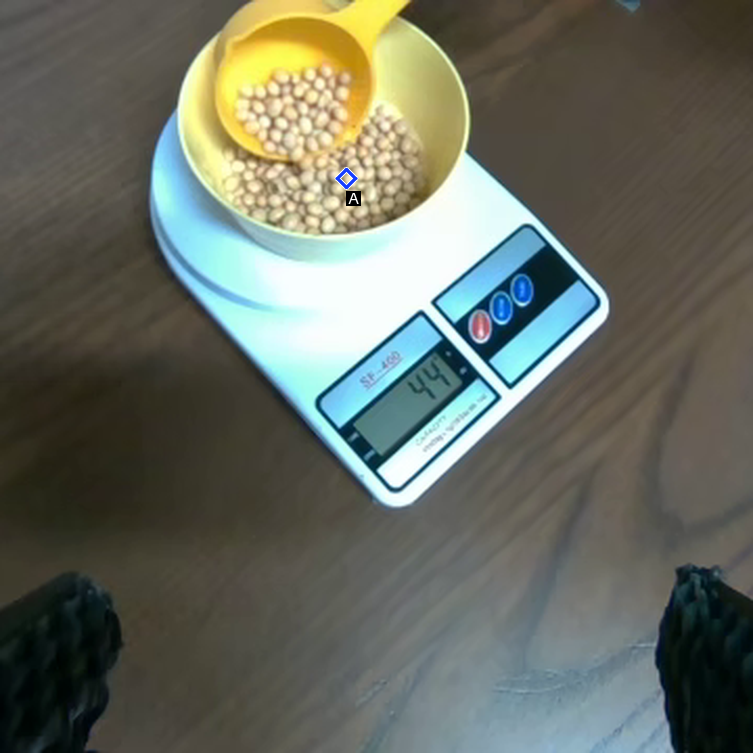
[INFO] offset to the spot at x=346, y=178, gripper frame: Left by 2 cm, up by 2 cm, forward by 25 cm.
